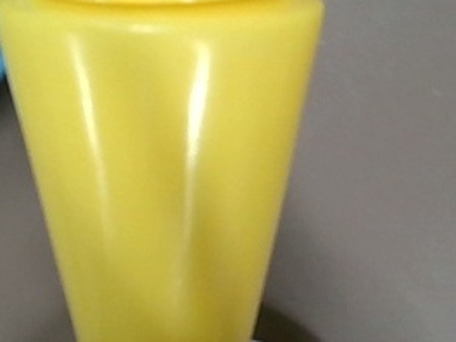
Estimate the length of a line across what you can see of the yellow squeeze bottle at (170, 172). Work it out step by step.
Actual span ≈ 3.2 cm
Endpoints: (43, 202), (295, 143)
Span in pixels = √((295 − 43)² + (202 − 143)²) = 259 px
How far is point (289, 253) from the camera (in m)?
0.300
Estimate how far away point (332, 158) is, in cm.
29.4
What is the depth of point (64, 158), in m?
0.076
